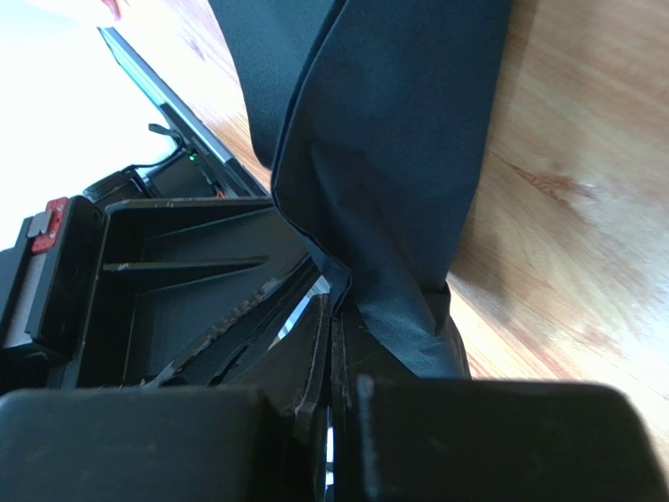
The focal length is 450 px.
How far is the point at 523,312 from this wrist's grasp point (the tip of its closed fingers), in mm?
69

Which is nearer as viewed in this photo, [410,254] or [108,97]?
[410,254]

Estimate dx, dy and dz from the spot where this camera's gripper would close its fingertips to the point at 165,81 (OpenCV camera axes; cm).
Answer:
(-17.4, -19.2, 31.3)

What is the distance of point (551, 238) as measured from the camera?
12.3 cm

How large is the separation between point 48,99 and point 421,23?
0.749 m

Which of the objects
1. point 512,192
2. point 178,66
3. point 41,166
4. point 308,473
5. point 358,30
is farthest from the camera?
point 41,166

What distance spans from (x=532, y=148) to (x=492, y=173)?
19 millimetres

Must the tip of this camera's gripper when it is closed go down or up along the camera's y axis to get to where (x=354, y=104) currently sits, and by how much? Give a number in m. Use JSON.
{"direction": "up", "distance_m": 0.053}

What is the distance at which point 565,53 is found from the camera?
87 millimetres

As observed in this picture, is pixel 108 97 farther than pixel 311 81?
Yes

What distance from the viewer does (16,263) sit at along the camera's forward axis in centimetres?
12.5

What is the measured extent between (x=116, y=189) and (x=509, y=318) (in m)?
0.402

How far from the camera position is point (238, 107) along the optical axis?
0.297m

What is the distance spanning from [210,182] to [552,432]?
48.2 centimetres

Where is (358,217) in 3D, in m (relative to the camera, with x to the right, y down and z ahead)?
(0.007, -0.009, 0.126)

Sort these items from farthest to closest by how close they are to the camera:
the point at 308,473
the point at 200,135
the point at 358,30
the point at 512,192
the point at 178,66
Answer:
1. the point at 200,135
2. the point at 178,66
3. the point at 512,192
4. the point at 358,30
5. the point at 308,473

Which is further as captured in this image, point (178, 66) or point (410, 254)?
point (178, 66)

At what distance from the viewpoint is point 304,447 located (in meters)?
0.052

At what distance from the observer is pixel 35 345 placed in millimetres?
112

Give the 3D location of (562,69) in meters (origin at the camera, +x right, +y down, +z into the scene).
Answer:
(0.046, -0.037, 0.090)

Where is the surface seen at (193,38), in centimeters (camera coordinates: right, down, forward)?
(-9.1, -13.8, 28.8)

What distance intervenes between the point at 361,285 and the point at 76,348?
82 mm

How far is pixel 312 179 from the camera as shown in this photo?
0.402 ft

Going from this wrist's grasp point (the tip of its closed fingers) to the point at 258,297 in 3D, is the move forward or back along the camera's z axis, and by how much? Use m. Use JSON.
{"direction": "back", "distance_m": 0.018}

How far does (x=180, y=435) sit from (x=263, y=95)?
183mm

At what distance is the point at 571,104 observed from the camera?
93 mm

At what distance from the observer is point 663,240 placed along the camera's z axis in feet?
0.311
